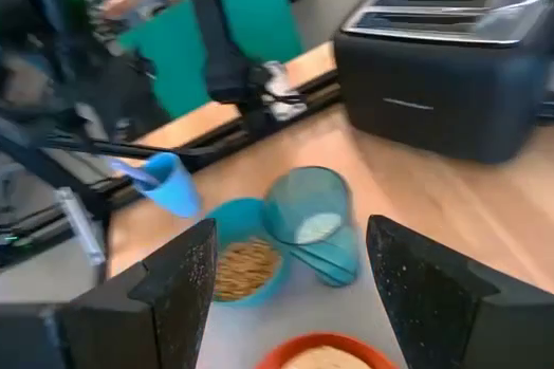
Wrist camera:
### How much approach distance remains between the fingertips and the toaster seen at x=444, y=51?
290 mm.

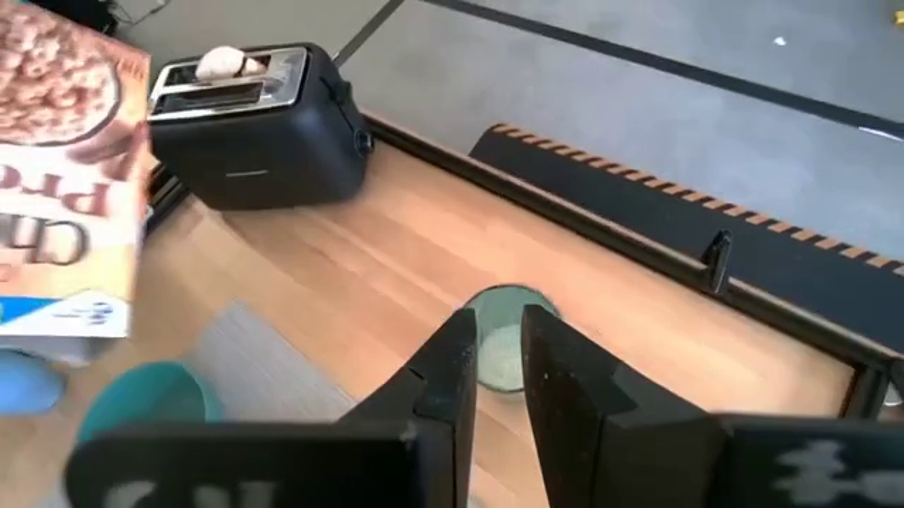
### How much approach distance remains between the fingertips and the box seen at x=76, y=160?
266 mm.

